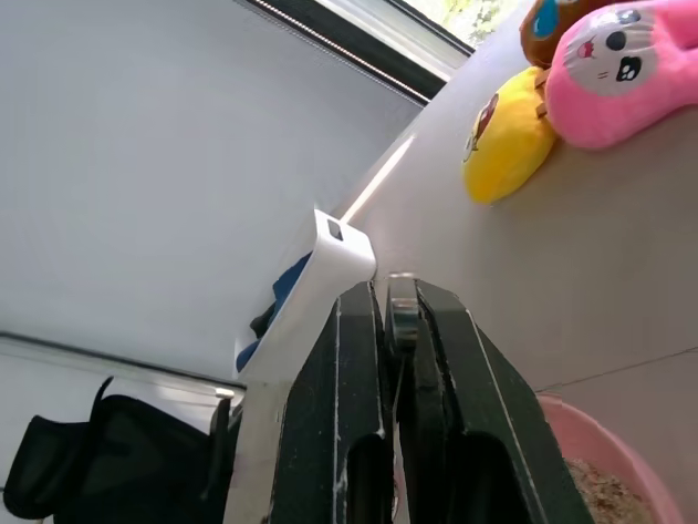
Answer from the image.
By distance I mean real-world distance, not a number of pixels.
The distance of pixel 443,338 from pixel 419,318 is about 1 cm.
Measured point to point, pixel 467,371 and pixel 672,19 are 23 cm apart.
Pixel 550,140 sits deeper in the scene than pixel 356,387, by 21 cm.
